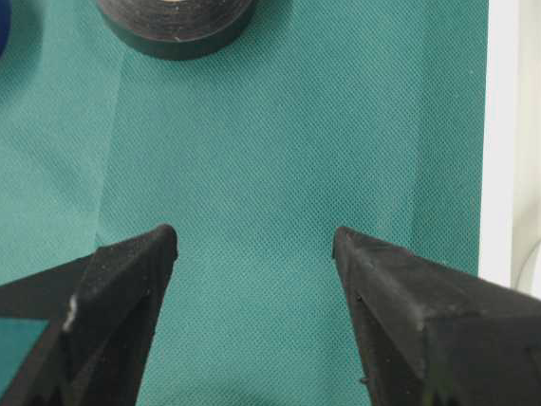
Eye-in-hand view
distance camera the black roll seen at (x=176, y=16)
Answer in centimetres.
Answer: The camera is 24.0 centimetres from the black roll seen at (x=176, y=16).
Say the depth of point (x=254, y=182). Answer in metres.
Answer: I'd estimate 0.249 metres.
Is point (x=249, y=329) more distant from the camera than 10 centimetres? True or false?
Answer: true
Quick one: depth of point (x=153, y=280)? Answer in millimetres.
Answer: About 139 millimetres.
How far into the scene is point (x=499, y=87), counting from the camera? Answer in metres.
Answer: Approximately 0.218 metres.
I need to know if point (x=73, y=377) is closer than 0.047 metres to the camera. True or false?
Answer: false
